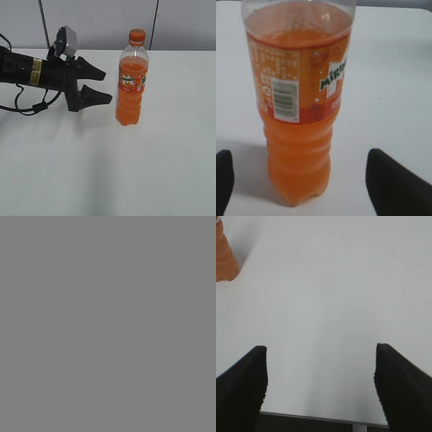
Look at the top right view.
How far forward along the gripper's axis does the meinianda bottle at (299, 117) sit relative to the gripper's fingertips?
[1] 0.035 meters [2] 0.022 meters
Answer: [2]
